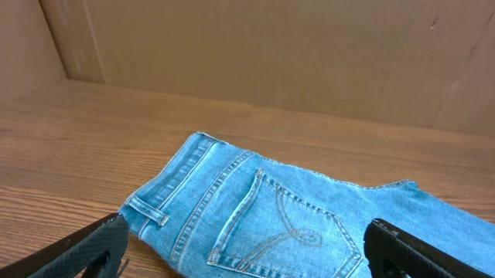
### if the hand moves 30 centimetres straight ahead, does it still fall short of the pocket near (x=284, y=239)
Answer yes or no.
no

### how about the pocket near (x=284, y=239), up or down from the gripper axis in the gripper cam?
down

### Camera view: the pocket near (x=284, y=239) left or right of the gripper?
right

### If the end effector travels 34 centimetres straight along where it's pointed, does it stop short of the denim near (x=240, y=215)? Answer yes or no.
no

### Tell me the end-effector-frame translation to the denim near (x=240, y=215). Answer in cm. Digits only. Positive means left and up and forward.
0.8, -12.8, 14.4

